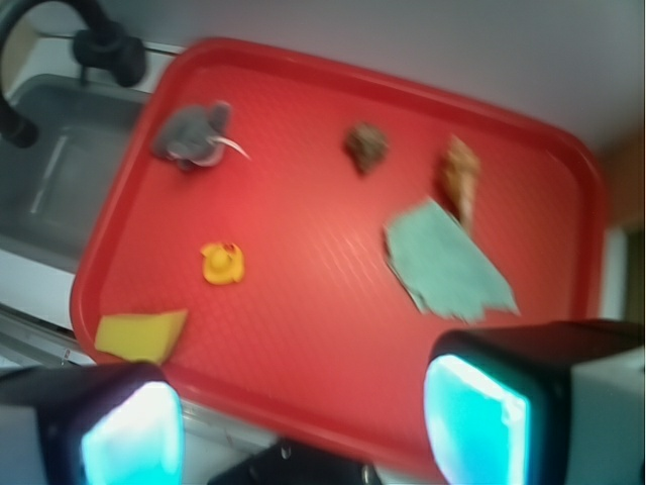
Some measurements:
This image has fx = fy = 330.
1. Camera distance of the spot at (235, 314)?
25.9 centimeters
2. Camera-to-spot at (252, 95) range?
29.4 centimeters
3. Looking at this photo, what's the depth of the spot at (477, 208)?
27.2 centimeters
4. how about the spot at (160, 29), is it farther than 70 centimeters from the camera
no
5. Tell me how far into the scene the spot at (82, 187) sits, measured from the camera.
29.3 centimeters
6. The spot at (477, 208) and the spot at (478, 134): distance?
6.8 centimeters
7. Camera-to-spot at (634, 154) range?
24.3 centimeters
